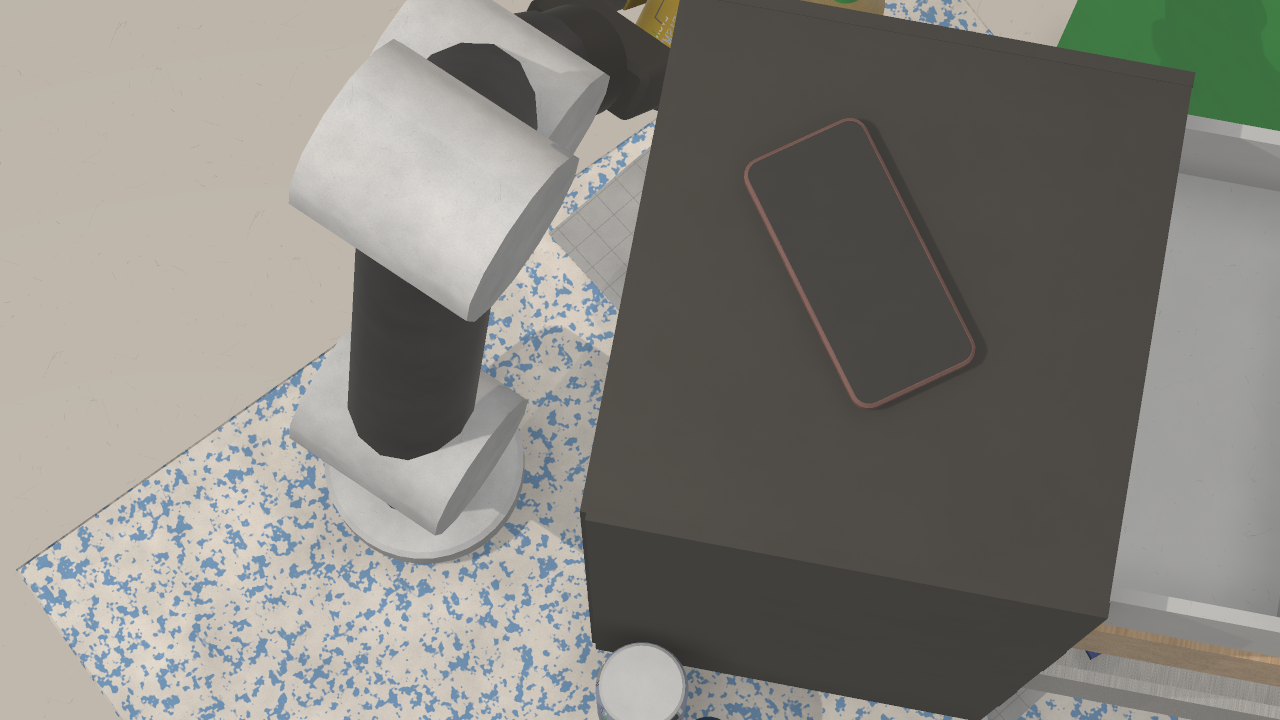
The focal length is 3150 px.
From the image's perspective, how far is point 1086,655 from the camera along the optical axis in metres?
2.13

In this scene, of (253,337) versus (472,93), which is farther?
(253,337)

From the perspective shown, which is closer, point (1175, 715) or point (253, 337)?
point (1175, 715)

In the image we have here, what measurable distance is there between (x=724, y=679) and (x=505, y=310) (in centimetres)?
31.4

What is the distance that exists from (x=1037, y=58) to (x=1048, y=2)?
62.25 inches

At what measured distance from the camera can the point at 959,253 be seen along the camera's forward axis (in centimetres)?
168.9

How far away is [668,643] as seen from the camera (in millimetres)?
2143

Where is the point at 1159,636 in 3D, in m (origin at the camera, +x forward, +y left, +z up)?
(1.802, -0.297, -0.158)

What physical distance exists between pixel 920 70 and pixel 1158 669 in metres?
0.59

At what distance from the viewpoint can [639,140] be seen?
234.1 cm

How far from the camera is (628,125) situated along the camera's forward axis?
3.24 meters

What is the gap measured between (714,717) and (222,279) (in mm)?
1131

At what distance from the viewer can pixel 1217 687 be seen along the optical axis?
212.8 centimetres

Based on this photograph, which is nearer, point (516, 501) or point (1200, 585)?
point (1200, 585)

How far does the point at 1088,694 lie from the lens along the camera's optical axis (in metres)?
2.10

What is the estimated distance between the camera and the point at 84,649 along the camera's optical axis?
226.4cm

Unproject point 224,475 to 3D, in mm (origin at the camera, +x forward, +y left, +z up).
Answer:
(2289, 302, -84)

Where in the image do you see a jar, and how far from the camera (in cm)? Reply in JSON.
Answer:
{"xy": [641, 684], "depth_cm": 210.8}
